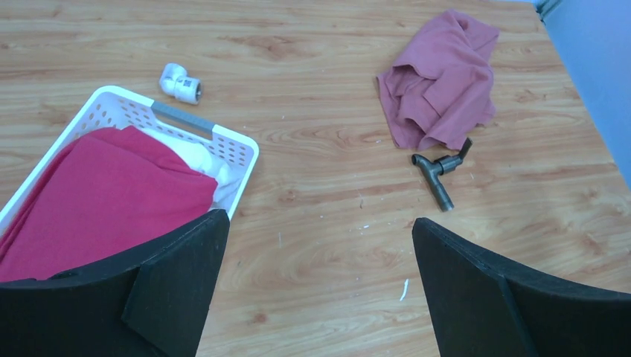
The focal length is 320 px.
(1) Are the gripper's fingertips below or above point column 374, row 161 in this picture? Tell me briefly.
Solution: In the picture, the gripper's fingertips are below point column 374, row 161.
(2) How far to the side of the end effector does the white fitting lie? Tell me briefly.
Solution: It comes to 20.9 centimetres left.
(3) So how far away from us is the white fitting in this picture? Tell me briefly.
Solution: Its depth is about 46.1 centimetres.
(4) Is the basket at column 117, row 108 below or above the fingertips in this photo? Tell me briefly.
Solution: The basket at column 117, row 108 appears above the fingertips in the photo.
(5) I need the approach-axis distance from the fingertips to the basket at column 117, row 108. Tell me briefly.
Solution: Approximately 24.0 centimetres.
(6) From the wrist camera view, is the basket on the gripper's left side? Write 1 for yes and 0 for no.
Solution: 1
